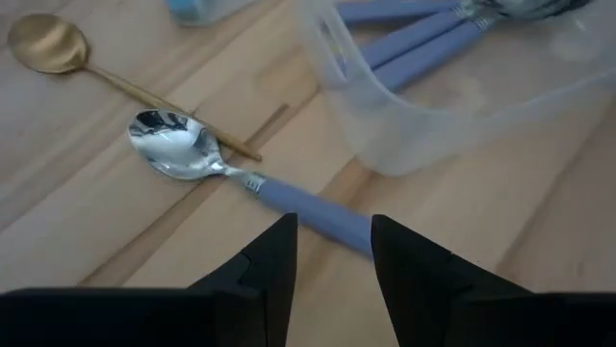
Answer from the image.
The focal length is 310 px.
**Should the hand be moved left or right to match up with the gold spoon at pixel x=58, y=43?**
Left.

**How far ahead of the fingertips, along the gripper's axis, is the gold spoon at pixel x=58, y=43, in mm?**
115 mm.

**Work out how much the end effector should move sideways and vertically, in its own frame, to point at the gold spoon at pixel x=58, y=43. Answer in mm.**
Left by 171 mm; up by 68 mm.

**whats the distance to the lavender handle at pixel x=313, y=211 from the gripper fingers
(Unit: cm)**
5.7 cm.

